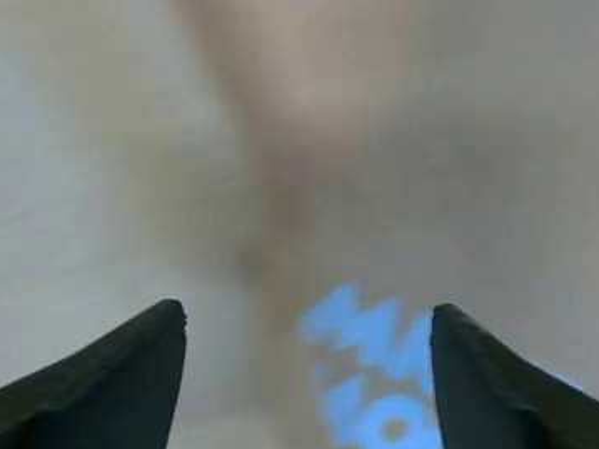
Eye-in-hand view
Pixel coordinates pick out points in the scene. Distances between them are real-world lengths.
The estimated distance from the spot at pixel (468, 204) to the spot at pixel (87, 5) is 0.12 m.
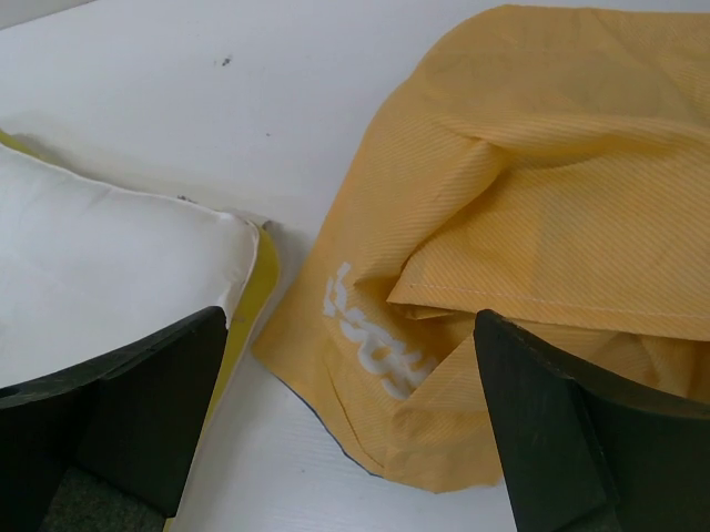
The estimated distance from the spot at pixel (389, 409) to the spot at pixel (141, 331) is 0.20 m.
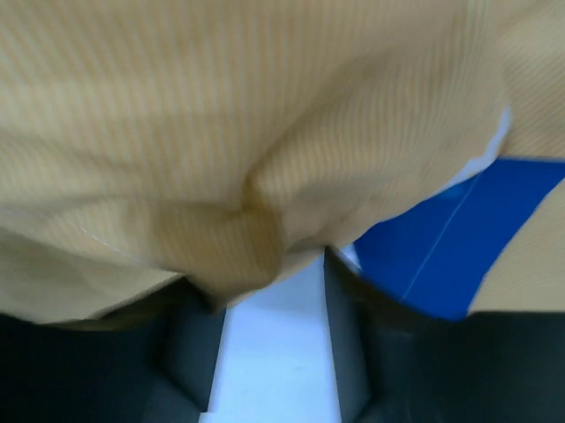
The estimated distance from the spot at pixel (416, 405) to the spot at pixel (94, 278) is 0.15 m.
